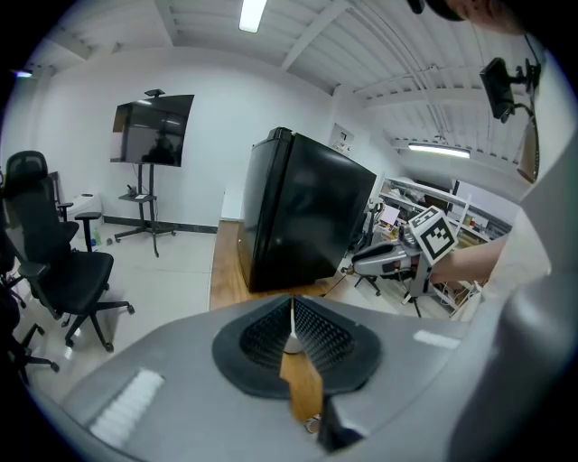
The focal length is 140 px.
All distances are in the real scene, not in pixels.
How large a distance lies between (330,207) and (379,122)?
3.342 m

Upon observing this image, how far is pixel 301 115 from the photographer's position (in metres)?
1.638

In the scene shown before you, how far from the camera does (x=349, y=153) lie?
208.2cm

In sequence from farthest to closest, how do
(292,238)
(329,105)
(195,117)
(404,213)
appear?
1. (404,213)
2. (329,105)
3. (195,117)
4. (292,238)

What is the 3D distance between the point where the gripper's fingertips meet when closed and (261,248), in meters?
0.269

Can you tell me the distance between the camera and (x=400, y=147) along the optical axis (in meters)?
2.468

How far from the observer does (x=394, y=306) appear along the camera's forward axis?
1467 mm

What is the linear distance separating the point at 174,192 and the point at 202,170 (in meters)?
0.508

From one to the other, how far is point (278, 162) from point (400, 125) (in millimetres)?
3435

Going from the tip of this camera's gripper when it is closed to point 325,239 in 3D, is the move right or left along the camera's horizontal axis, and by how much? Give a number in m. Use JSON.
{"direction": "right", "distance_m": 0.110}

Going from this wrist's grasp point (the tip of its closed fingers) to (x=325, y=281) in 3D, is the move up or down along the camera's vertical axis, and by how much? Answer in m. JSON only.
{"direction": "down", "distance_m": 0.183}

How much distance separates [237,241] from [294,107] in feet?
6.708

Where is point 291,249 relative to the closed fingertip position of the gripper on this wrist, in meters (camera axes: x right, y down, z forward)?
(-0.006, 0.007, 0.298)

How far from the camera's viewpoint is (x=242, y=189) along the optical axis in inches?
72.99

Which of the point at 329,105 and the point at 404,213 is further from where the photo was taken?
the point at 404,213

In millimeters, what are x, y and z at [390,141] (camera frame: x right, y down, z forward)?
(2408, -2138, 2506)

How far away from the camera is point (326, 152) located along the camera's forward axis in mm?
315

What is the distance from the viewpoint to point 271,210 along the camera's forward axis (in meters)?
0.327

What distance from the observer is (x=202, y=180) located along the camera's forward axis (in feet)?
5.258

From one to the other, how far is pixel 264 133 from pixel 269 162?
178.6cm

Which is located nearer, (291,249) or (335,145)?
(291,249)

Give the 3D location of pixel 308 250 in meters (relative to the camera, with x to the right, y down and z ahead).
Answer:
(0.058, 0.069, 0.442)

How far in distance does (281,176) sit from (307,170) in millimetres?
69

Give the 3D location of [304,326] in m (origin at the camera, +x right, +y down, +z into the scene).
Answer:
(0.011, 0.073, 0.090)

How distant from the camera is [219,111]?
1289 mm

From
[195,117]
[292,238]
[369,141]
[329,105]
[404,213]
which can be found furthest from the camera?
[404,213]
